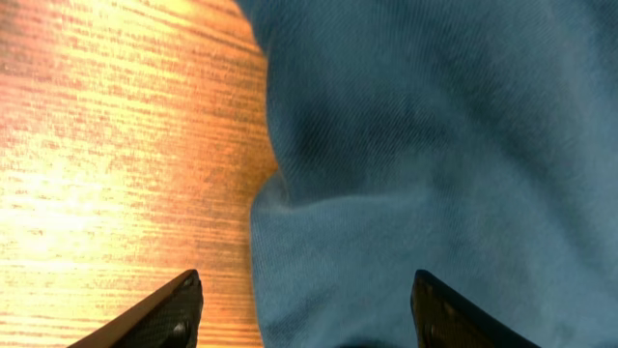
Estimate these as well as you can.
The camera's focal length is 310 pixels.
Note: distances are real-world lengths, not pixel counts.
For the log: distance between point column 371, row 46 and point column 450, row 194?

74 millimetres

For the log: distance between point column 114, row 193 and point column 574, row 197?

200 millimetres

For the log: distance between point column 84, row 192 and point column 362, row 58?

105 millimetres

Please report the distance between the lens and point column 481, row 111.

122 millimetres

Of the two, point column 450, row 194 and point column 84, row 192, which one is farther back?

point column 450, row 194

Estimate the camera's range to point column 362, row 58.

104 millimetres

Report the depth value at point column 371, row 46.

103 millimetres

